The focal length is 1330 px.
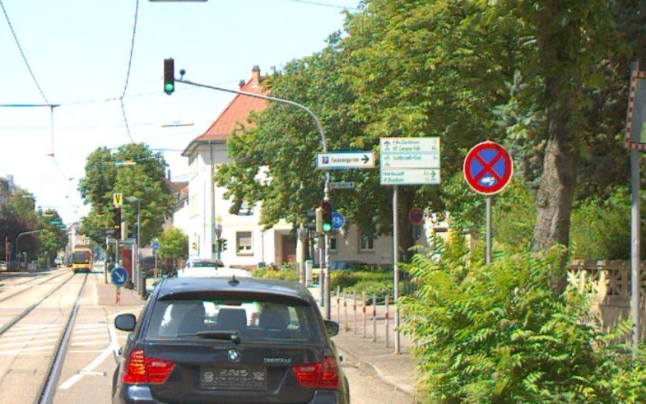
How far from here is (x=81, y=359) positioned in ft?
68.2

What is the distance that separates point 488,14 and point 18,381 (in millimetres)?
7452

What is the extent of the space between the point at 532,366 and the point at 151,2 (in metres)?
25.8

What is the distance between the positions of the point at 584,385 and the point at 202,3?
26124 mm

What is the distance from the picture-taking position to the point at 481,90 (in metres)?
44.9

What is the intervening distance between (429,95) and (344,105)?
36.1 ft

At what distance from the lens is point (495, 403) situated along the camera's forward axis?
13.4 m

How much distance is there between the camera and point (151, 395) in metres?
8.93

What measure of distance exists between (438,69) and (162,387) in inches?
1487

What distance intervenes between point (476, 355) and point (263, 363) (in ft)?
15.9

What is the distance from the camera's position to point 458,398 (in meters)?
14.6

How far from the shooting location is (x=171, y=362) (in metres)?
8.92

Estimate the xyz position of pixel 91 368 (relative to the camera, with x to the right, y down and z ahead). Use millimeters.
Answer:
(-3412, 2339, 19389)

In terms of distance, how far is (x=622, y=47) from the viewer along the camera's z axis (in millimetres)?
17059

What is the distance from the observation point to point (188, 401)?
8.88 m

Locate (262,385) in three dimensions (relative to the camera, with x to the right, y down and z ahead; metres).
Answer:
(-0.41, 1.19, 8.97)

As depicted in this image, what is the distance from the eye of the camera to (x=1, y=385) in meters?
16.2

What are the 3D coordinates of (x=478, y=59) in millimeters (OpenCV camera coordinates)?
(5085, -4463, 44706)
